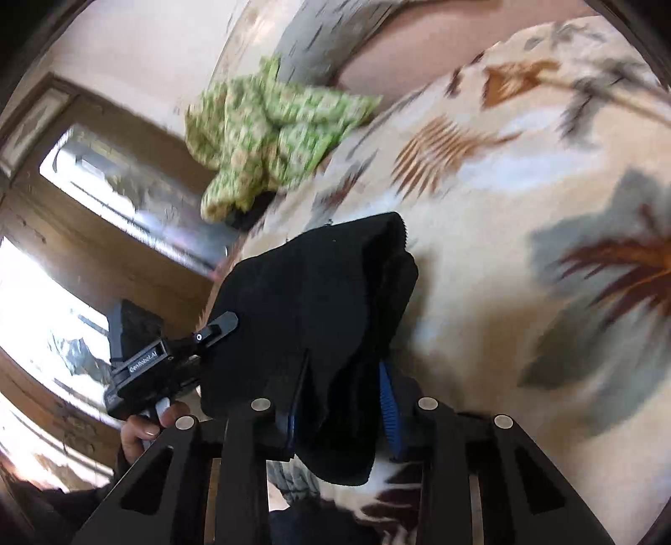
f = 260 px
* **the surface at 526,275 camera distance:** 11 centimetres.
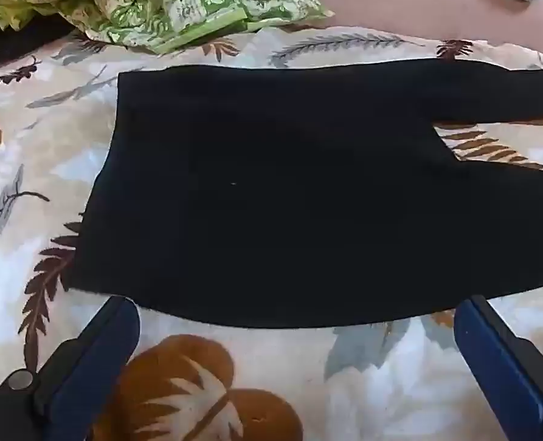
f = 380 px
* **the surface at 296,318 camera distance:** 21 centimetres.
